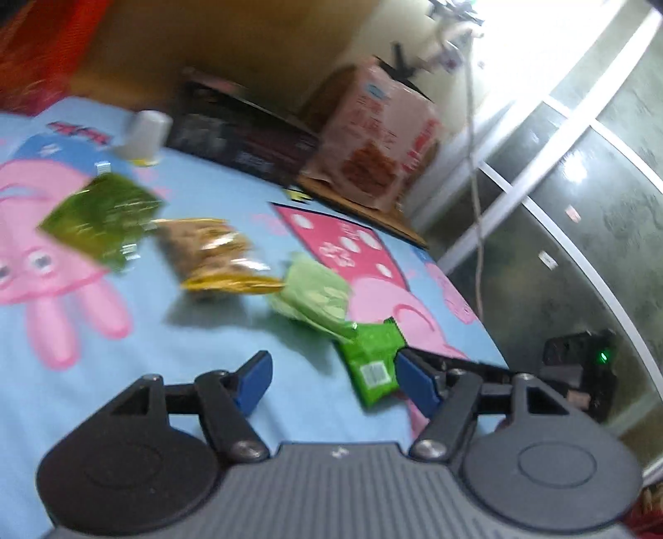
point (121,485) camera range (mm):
39
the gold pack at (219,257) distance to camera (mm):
183
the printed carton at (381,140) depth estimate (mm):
480
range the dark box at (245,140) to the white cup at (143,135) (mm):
135
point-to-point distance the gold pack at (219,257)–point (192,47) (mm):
351
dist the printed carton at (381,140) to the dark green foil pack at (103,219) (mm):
443
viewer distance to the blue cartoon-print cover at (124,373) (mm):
115
